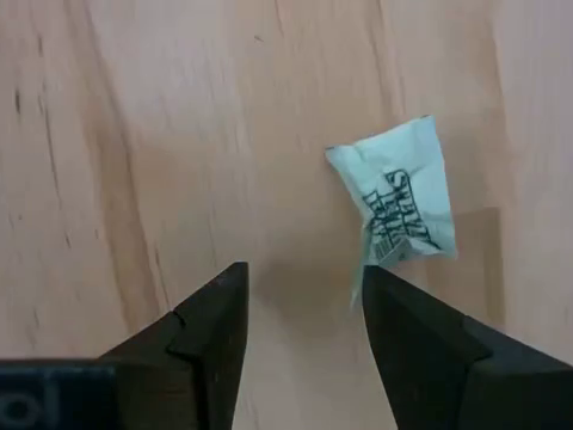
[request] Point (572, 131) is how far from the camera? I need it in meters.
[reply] Around 0.150 m.
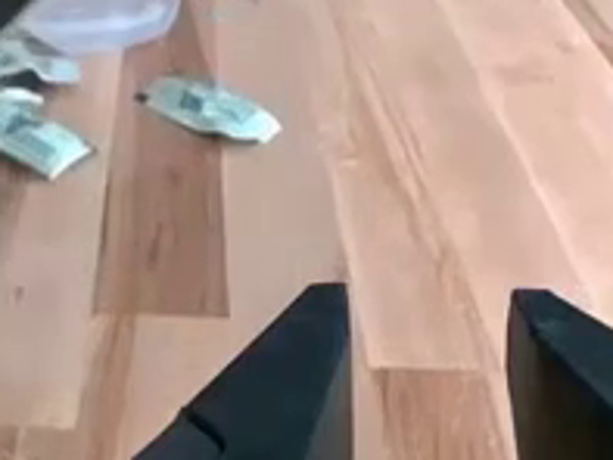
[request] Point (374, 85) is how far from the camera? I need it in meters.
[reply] Around 0.487 m.
